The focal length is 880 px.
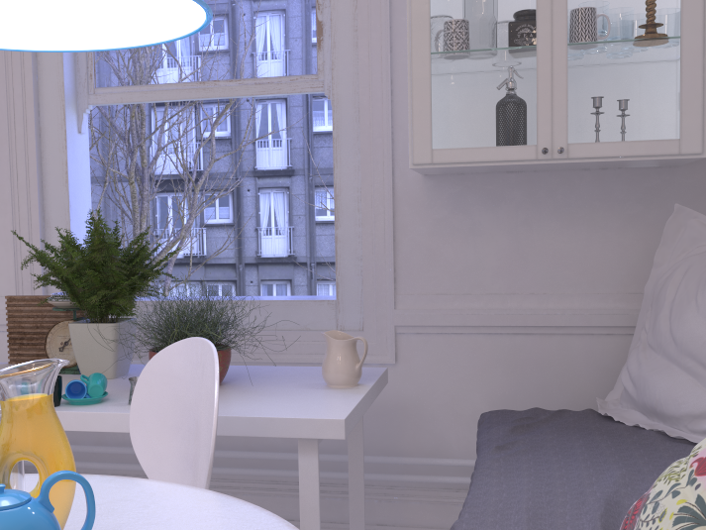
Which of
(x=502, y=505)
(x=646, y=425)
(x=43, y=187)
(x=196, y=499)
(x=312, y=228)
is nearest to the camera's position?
(x=196, y=499)

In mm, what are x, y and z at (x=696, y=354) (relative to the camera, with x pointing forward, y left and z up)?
(2387, -918, -239)

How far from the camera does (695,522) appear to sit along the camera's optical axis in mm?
1067

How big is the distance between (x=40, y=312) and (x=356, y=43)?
143 centimetres

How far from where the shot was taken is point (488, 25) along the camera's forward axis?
256cm

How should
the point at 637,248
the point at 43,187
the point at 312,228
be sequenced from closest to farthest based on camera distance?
the point at 637,248, the point at 43,187, the point at 312,228

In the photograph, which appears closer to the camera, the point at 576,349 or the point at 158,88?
the point at 576,349

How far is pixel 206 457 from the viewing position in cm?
178

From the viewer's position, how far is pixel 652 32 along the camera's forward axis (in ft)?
8.15

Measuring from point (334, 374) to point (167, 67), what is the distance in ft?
4.95

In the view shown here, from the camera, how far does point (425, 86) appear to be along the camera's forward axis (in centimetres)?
260

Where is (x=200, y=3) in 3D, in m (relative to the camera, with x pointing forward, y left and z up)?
(1.31, 0.23, 0.39)

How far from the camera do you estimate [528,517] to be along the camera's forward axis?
174 cm

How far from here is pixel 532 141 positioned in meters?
2.56

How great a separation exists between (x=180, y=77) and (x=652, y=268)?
5.94 feet

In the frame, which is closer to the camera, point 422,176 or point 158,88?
point 422,176

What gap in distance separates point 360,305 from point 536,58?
1.05 m

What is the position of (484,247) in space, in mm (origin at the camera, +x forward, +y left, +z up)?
(2985, -443, 59)

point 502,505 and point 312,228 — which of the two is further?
point 312,228

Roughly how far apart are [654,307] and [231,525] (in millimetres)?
1754

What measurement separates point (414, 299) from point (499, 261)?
12.4 inches

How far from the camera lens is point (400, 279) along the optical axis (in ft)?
9.97

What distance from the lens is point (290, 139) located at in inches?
256
